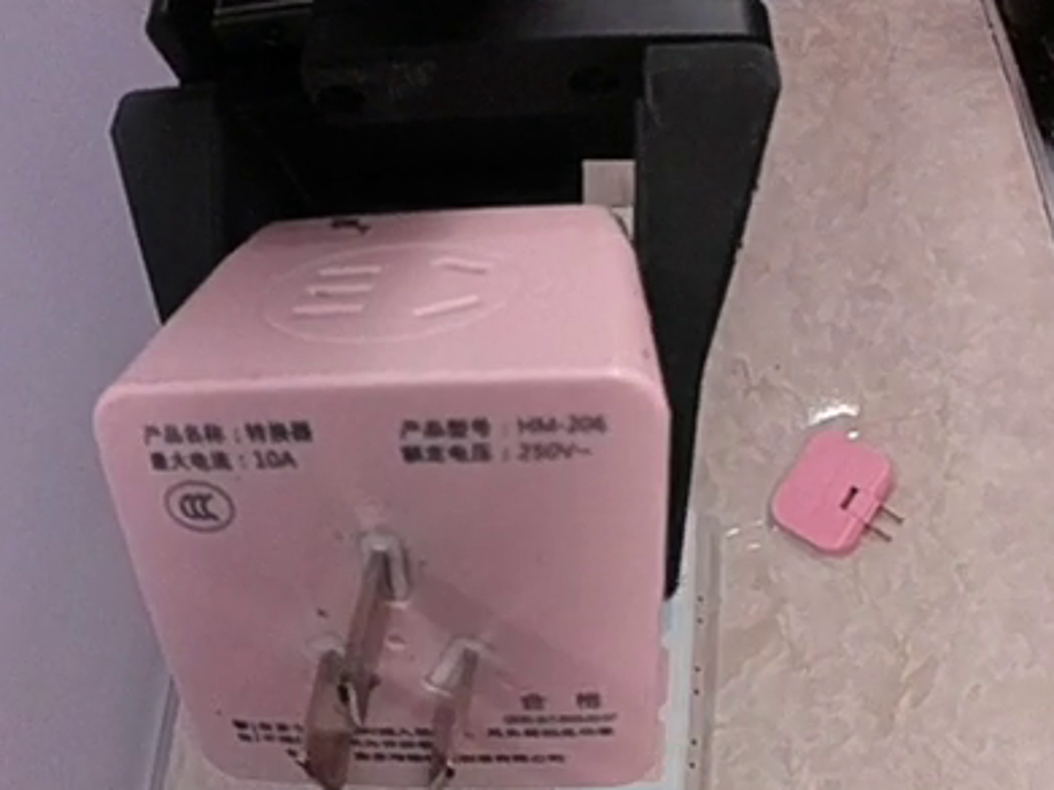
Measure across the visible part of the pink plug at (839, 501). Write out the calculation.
Real size: about 6.6 cm
Endpoints: (817, 548), (867, 446)
Apparent size = sqrt((867 - 817)^2 + (548 - 446)^2) = 114 px
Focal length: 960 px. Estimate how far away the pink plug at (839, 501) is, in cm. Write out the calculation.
Distance from the camera = focal length * real size / apparent size = 960 * 6.6 / 114 = 55.6 cm
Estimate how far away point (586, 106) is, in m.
0.144
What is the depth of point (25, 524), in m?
0.703
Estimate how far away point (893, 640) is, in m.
0.480
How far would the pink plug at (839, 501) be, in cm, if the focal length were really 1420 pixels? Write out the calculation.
Distance from the camera = focal length * real size / apparent size = 1420 * 6.6 / 114 = 82.2 cm
